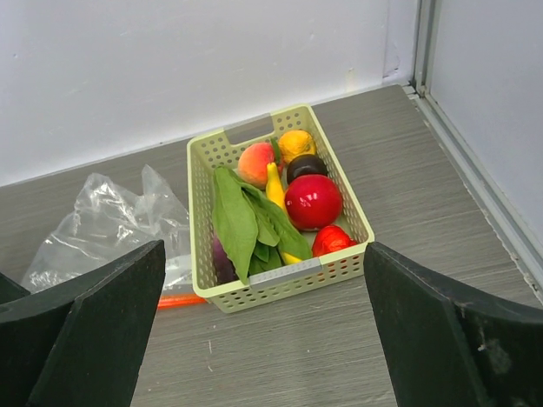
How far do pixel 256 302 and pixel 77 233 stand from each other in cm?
29.5

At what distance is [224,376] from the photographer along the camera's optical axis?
39.2cm

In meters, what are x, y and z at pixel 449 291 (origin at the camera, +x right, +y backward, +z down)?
(0.046, -0.088, 0.023)

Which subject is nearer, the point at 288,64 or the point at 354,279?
the point at 354,279

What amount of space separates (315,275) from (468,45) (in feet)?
1.36

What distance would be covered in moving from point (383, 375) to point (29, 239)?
637 millimetres

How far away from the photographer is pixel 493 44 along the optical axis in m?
0.45

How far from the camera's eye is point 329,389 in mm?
359

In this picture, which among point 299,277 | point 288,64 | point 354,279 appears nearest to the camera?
point 299,277

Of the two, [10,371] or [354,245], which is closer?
[10,371]

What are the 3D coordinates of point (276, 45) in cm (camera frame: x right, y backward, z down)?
(1.0, -62.9, -29.0)

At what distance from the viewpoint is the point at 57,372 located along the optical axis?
0.240 feet

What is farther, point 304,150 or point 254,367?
point 304,150

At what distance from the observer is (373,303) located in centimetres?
13.6

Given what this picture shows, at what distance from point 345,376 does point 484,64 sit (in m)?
0.45

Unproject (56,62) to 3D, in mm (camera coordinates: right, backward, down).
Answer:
(-385, -606, -253)

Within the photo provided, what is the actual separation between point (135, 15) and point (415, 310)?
0.64 m

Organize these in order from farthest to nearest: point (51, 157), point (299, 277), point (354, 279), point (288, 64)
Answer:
point (51, 157), point (288, 64), point (354, 279), point (299, 277)

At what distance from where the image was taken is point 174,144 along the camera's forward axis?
70.2 cm

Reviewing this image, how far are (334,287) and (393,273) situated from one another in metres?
0.33

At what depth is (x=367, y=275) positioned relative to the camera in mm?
143

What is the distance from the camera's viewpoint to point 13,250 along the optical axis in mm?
612

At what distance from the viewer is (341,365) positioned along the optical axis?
0.37 metres
